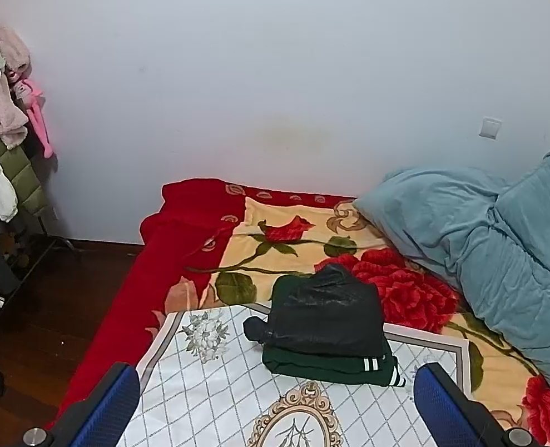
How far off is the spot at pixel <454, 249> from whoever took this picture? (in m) 0.93 m
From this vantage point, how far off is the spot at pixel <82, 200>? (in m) 1.67 m
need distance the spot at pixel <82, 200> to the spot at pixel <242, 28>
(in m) 1.24 m
